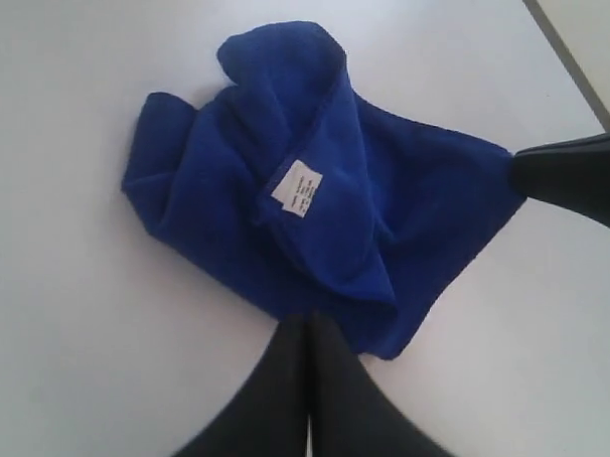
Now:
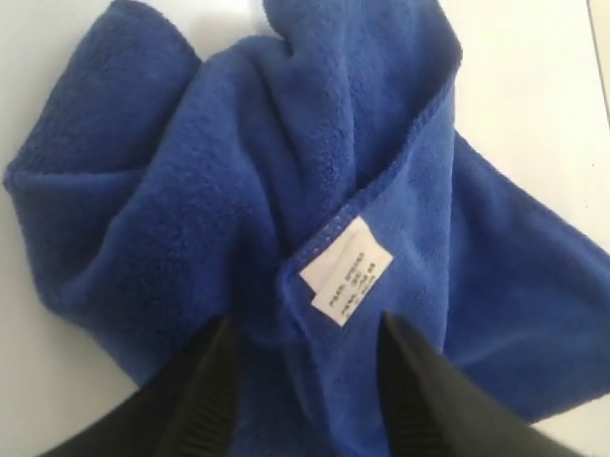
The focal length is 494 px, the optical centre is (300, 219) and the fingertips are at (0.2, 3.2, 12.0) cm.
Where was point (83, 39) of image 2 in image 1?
[139, 119]
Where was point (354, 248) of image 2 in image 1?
[298, 175]
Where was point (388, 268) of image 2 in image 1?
[321, 181]
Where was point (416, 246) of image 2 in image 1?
[341, 168]
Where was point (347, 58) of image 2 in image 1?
[272, 82]
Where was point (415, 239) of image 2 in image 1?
[339, 165]
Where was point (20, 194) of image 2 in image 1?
[128, 192]
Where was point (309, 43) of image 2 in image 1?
[246, 82]
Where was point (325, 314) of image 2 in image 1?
[292, 212]
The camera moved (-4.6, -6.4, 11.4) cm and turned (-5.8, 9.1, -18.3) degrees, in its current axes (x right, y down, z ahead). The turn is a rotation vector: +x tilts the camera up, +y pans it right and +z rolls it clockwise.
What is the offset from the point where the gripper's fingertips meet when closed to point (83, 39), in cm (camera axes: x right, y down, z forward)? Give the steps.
Same point in image 1: (139, 119)
Lens distortion: small
Corrected for the turn = (139, 119) rotated by (5.8, -9.1, 18.3) degrees = (94, -5)
Parallax in y = -5 - 39 = -44 px
Pixels from centre = -5 - 219 = -224 px
Depth = (focal length × move down - pixels from centre × move ahead) / parallax = (494 × (-6.4) - (-224) × 11.4) / (-44) = (-3161.6 - (-2553.6)) / (-44) = -608 / (-44) = 13.8 cm
Right of the camera = (x - centre x) × depth / focal length = (83 - 300) × 13.8 / 494 = -6.1 cm
Down from the camera = (y - centre y) × depth / focal length = (39 - 219) × 13.8 / 494 = -5.0 cm
From the fingertips = (right, down, depth) - fingertips = (-6.1, -5.0, 13.8) - (0.2, 3.2, 12.0) = (-6.3, -8.2, 1.8) cm
Is that point where the fingertips would close? no
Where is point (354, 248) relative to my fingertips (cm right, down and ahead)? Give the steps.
Same point in image 1: (298, 175)
Lens distortion: small
Corrected for the turn = (298, 175) rotated by (5.8, -9.1, 18.3) degrees = (242, 113)
Parallax in y = 113 - 248 = -135 px
Pixels from centre = 113 - 219 = -106 px
Depth = (focal length × move down - pixels from centre × move ahead) / parallax = (494 × (-6.4) - (-106) × 11.4) / (-135) = (-3161.6 - (-1208.4)) / (-135) = -1953.2 / (-135) = 14.5 cm
Right of the camera = (x - centre x) × depth / focal length = (354 - 300) × 14.5 / 494 = 1.6 cm
Down from the camera = (y - centre y) × depth / focal length = (248 - 219) × 14.5 / 494 = 0.9 cm
From the fingertips = (right, down, depth) - fingertips = (1.6, 0.9, 14.5) - (0.2, 3.2, 12.0) = (1.4, -2.3, 2.5) cm
Is that point where the fingertips would close? no
